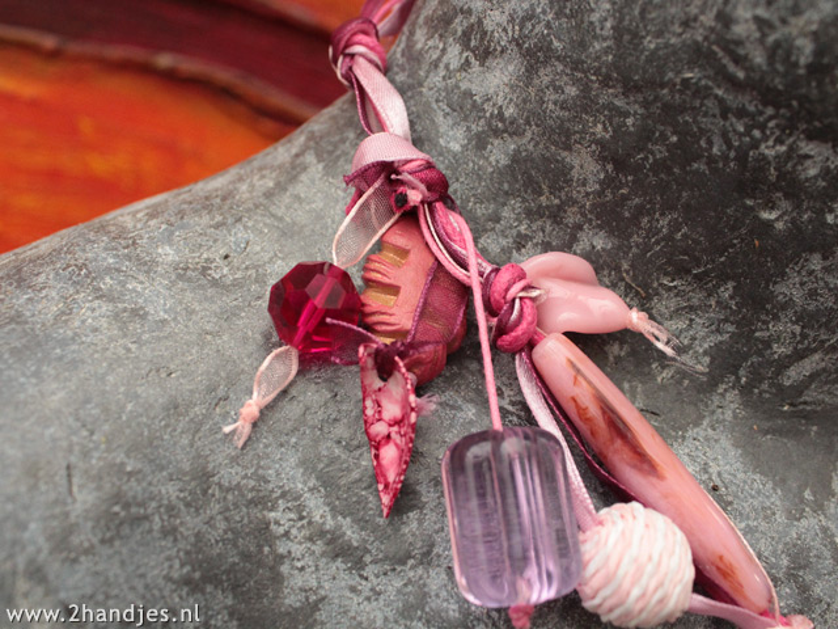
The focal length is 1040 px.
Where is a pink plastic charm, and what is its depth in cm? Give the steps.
Location: (388, 422)
Endpoints: (373, 343), (389, 514)
Apparent size = sqrt((389 - 373)^2 + (514 - 343)^2) = 172 px
True size: about 2.3 cm
Distance from the camera = focal length * true size / apparent size = 1040 * 2.3 / 172 = 13.9 cm
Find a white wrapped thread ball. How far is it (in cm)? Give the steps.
Location: (635, 568)
Endpoints: (614, 505), (655, 625)
Apparent size = sqrt((655 - 614)^2 + (625 - 505)^2) = 127 px
True size: about 1.6 cm
Distance from the camera = focal length * true size / apparent size = 1040 * 1.6 / 127 = 13.1 cm
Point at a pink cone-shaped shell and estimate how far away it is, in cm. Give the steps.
Location: (654, 473)
Endpoints: (541, 342), (777, 615)
Apparent size = sqrt((777 - 541)^2 + (615 - 342)^2) = 361 px
True size: about 4.9 cm
Distance from the camera = focal length * true size / apparent size = 1040 * 4.9 / 361 = 14.1 cm
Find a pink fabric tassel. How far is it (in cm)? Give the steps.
Location: (265, 389)
Endpoints: (235, 440), (292, 347)
Apparent size = sqrt((292 - 235)^2 + (440 - 347)^2) = 109 px
True size: about 1.5 cm
Distance from the camera = focal length * true size / apparent size = 1040 * 1.5 / 109 = 14.3 cm
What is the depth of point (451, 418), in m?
0.147
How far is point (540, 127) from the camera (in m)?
0.150
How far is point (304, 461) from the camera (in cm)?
14.0
